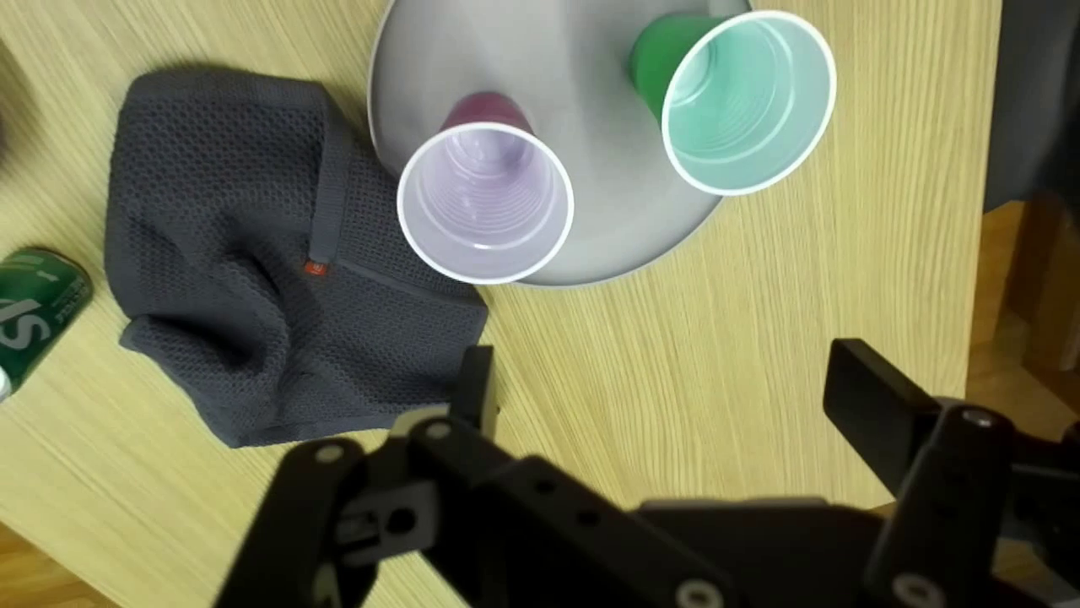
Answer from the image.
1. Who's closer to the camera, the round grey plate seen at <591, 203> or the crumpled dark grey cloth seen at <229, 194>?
The crumpled dark grey cloth
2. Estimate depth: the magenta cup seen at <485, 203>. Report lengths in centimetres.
42.5 cm
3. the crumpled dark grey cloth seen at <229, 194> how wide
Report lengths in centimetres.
30.7 cm
